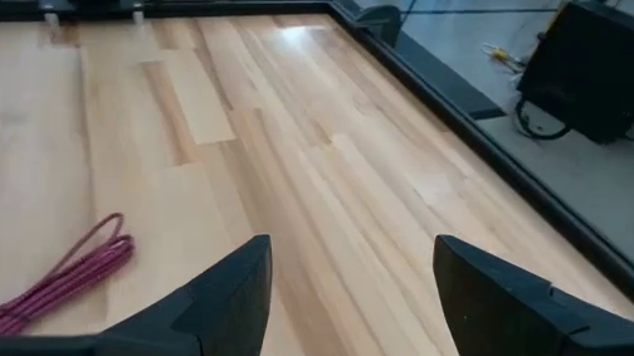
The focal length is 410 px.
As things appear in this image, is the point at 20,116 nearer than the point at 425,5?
Yes

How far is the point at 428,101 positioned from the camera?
1.723 ft

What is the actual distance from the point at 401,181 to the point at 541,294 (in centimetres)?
34.2

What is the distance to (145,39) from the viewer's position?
550 millimetres

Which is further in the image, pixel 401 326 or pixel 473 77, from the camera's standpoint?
pixel 473 77

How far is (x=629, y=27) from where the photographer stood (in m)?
1.937

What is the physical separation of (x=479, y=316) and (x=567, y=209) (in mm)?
374

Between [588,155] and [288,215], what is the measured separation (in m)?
2.300

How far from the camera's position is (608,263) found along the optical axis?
353 millimetres

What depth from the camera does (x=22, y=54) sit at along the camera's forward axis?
47.8 cm

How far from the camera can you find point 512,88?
2.582 metres

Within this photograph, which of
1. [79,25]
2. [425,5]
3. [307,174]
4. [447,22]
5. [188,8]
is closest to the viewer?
[307,174]

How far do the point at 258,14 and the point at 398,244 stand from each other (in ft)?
1.599

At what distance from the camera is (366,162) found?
42.2cm

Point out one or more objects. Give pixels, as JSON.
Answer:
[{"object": "dark red cable", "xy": [47, 284]}]

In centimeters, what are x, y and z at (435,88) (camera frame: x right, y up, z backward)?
(15.6, 11.7, -53.1)

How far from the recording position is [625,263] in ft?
1.147

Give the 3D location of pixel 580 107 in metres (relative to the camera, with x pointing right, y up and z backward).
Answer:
(1.423, 0.380, -2.166)
